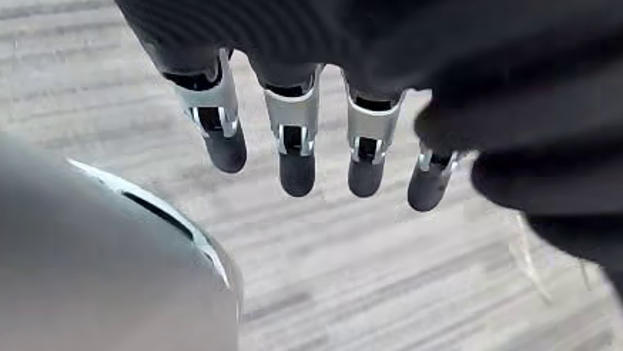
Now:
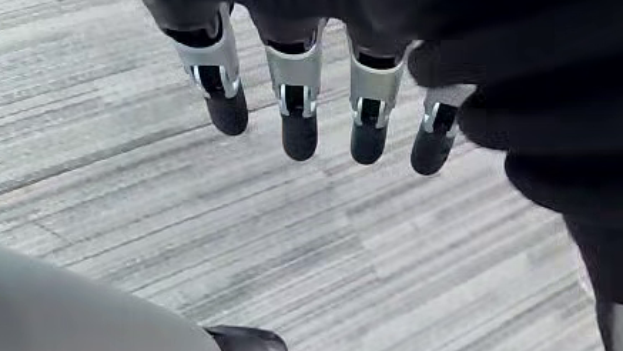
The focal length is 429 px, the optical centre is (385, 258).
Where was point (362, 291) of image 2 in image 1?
[309, 214]
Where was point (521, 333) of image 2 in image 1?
[450, 279]
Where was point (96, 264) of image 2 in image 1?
[24, 128]
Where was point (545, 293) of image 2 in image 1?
[477, 247]
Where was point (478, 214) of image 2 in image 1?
hidden
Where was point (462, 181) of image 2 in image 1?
hidden
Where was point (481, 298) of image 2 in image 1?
[420, 242]
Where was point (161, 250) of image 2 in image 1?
[99, 129]
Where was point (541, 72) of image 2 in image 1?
on the gripper
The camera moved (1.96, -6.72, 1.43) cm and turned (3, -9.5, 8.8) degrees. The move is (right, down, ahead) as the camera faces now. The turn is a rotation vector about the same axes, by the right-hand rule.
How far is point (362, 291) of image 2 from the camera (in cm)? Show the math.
In image 1: (309, 214)
Lens distortion: small
Without the rotation = (309, 214) rotated by (-3, 9.5, -8.8) degrees = (377, 244)
Disparity in y = 244 - 291 = -47 px
Pixels from centre = 244 - 258 = -14 px
Depth = (focal length · move down - pixels from centre · move ahead) / disparity = (429 · (-6.72) - (-14) · 1.43) / (-47) = (-2882.88 - (-20.02)) / (-47) = -2862.86 / (-47) = 60.9 cm
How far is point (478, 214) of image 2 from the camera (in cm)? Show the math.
In image 1: hidden, so can't triangulate
Depth ≈ 68.2 cm
